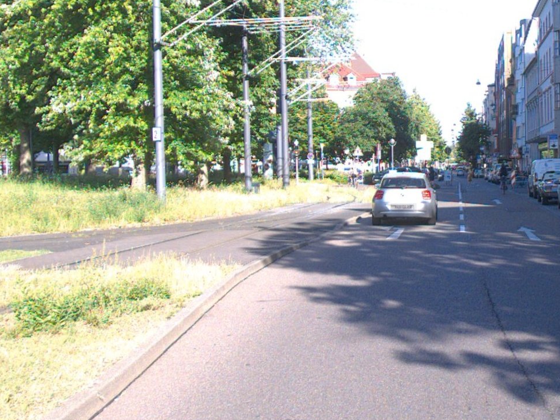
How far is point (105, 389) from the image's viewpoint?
6.26 metres

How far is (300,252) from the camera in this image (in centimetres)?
1759

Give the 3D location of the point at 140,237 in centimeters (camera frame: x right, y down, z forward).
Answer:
(-309, 59, 2154)

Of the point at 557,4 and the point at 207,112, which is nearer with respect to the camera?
the point at 207,112

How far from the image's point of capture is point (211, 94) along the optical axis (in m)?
33.0

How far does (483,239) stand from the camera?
1989 centimetres

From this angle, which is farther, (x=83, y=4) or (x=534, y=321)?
(x=83, y=4)

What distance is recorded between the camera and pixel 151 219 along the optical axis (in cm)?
2710

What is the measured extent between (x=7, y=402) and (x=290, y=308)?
15.5 ft

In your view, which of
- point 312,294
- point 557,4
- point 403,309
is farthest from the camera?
point 557,4

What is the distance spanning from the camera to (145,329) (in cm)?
885

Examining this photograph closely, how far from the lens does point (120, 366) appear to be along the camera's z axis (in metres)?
6.90

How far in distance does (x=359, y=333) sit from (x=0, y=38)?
94.4 feet

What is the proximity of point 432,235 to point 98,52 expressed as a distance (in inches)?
661

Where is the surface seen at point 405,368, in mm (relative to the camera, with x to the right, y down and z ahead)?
(979, 1179, 7331)

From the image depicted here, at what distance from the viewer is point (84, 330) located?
28.4 ft

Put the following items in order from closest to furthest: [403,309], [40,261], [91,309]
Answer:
[91,309] < [403,309] < [40,261]

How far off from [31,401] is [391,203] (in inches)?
762

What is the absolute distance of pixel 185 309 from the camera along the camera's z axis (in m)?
9.84

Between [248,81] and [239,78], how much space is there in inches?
59.0

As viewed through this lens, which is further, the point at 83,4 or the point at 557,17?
the point at 557,17

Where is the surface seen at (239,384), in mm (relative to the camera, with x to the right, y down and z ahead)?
(-282, 1178, 6823)

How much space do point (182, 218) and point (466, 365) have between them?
21487mm
